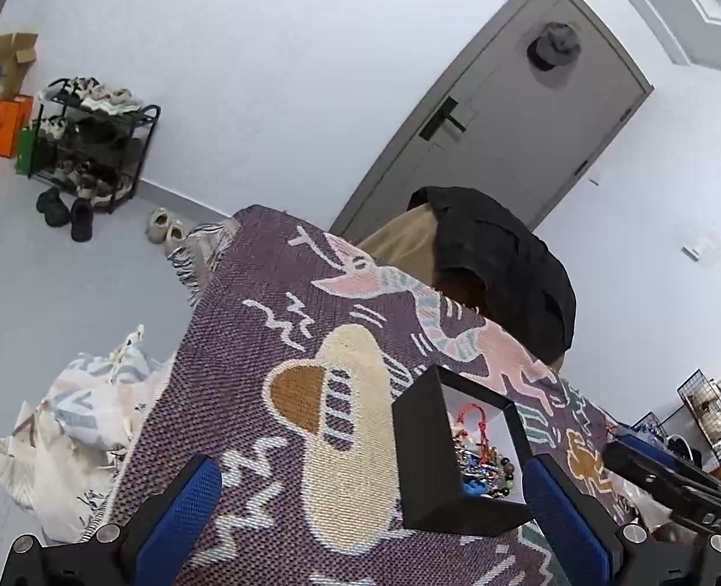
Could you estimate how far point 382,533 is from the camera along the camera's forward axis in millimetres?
193

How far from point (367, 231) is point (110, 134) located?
4.414ft

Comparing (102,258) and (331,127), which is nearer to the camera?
(102,258)

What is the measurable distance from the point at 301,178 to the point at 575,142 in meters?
1.384

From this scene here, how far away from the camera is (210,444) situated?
0.176 metres

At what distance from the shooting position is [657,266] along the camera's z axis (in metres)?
1.006

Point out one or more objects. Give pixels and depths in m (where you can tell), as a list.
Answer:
- grey door (513, 103): 1.400 m
- dark hat (553, 45)
- black shoe rack (94, 144): 1.166 m
- orange box (0, 123)
- open cardboard box (9, 63)
- pale grey floor (18, 295)

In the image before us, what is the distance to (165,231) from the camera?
4.592ft

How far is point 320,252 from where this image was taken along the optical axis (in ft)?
1.377

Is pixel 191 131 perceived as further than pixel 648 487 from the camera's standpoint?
Yes

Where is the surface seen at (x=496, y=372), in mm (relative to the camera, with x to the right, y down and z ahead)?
(193, 109, 475)

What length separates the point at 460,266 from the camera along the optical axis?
2.053 feet

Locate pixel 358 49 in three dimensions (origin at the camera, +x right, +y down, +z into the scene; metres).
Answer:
(-0.018, -1.053, 1.275)

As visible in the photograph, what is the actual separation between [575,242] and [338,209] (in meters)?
1.142

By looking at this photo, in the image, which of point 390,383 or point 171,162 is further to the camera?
point 171,162

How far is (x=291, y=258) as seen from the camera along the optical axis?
1.258 feet

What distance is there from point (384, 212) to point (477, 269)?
3.742 ft

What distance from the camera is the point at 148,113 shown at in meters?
1.273
